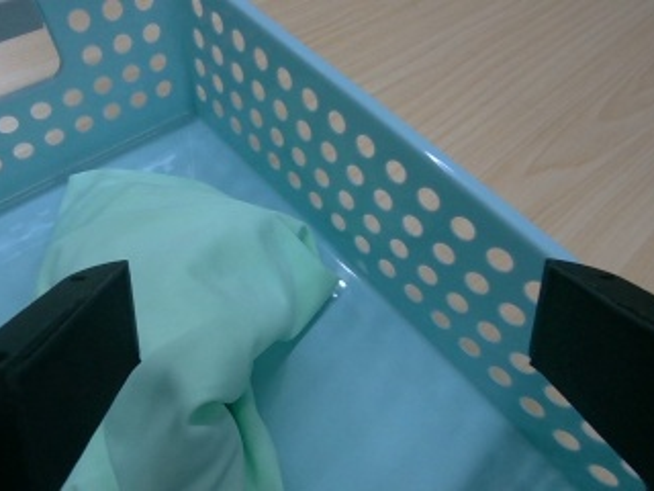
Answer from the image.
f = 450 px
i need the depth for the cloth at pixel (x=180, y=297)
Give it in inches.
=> 5.3 in.
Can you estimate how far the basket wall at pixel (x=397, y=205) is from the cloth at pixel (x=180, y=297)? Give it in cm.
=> 8.4 cm.
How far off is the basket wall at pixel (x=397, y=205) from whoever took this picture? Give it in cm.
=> 16.7 cm.
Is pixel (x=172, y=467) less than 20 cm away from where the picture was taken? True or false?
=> True.
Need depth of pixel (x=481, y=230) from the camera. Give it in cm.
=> 14.4 cm.
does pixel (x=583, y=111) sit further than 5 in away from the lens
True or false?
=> True.
